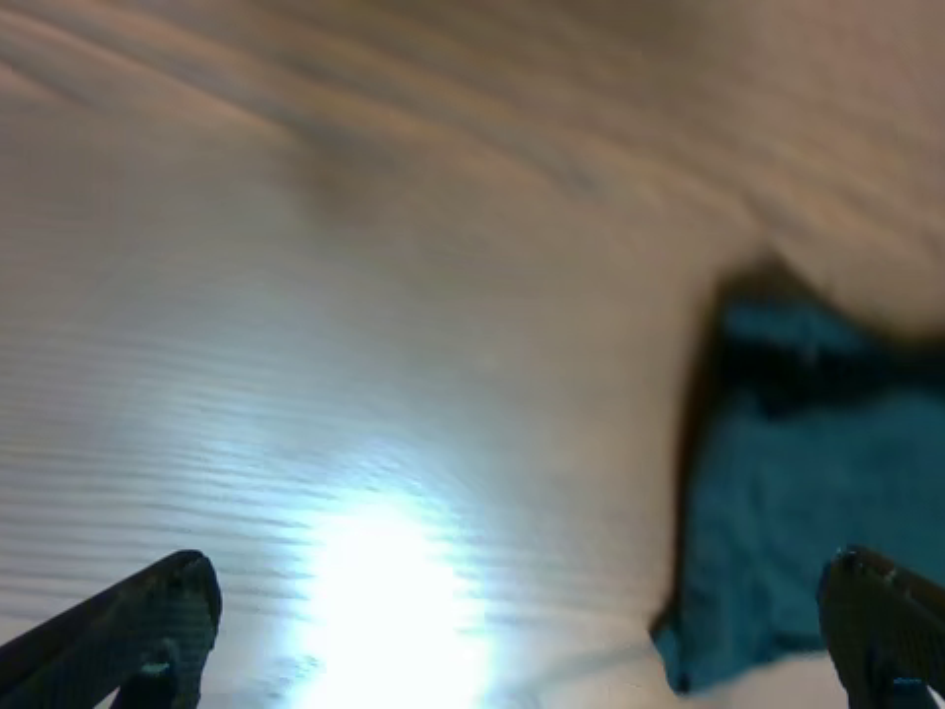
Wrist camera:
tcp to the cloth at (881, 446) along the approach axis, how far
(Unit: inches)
around 6.1 in

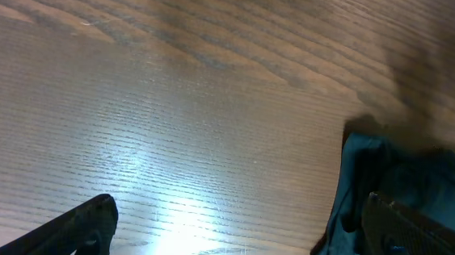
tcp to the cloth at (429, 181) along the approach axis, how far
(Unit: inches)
around 5.8 in

